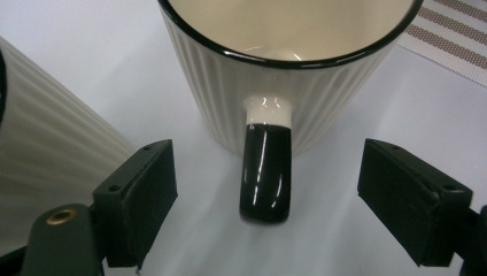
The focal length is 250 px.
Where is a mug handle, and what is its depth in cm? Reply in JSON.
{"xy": [265, 168], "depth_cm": 7.1}
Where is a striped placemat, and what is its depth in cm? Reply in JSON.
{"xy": [445, 36], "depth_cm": 18.8}
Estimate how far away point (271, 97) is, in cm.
7.4
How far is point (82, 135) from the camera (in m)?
0.089
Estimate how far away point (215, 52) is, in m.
0.065
